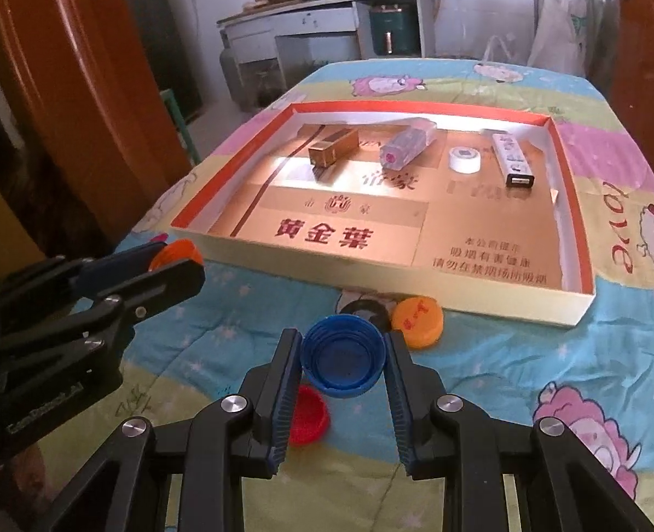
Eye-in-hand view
From the camera's point of view, how much farther is the surface at (197, 7) than the red cap at (310, 415)?
=> 182.7 centimetres
From the camera's point of view, how much farther is the surface at (157, 337) than the cartoon-print quilt at (597, 369)?
=> 8.2 centimetres
From the camera's point of view, how much farther is the surface at (364, 449) than the surface at (81, 365)?
=> 6.5 centimetres
From the camera's point of view, how much farther is the surface at (311, 272) than the blue cap at (342, 363)?
=> 9.7 centimetres
